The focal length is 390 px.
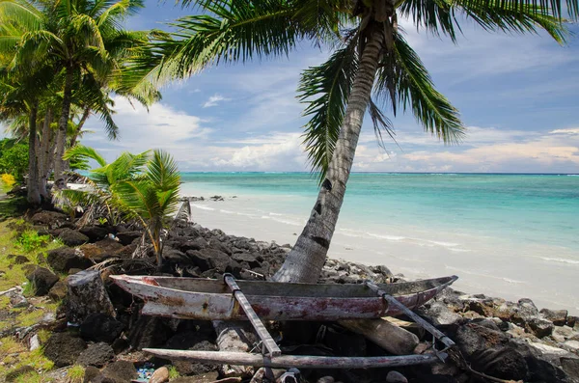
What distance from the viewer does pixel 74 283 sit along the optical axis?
412 cm

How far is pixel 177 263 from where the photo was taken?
5.96m

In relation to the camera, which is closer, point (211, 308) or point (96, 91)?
point (211, 308)

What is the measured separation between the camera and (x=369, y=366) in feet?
10.4

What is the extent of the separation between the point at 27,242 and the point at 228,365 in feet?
21.4

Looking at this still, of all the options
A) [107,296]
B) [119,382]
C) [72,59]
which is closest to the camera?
[119,382]

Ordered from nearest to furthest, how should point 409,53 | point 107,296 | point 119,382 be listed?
point 119,382, point 107,296, point 409,53

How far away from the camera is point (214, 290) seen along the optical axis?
14.0 feet

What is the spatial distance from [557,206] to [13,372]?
29.2 meters

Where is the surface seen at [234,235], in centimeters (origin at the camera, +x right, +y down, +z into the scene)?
(-183, 146, 1272)

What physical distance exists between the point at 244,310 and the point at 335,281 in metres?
4.14

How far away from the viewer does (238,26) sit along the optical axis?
571 centimetres

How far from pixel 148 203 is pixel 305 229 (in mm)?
2256

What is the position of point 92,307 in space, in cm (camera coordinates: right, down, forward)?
(-213, 125, 417)

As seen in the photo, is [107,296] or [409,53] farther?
[409,53]

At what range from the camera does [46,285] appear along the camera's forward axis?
5371mm

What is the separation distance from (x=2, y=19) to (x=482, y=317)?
1422 cm

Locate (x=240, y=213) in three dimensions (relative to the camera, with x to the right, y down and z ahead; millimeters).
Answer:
(-2625, 1196, 20797)

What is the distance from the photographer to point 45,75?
498 inches

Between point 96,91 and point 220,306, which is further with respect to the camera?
point 96,91

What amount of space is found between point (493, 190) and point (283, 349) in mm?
45503

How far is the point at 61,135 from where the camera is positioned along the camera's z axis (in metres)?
12.7

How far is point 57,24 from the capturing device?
11.8 metres
